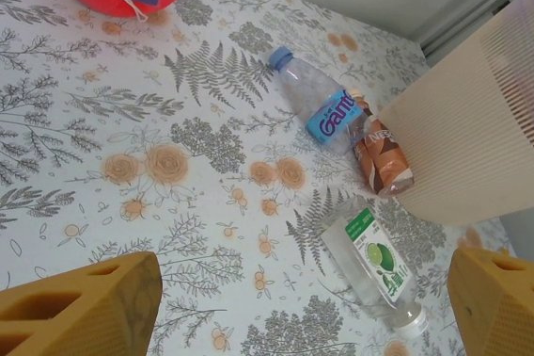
| the blue label depth value | 451 millimetres |
| finger-to-brown bottle gap | 404 millimetres |
| the blue label lateral offset relative to the gripper | 47 millimetres right |
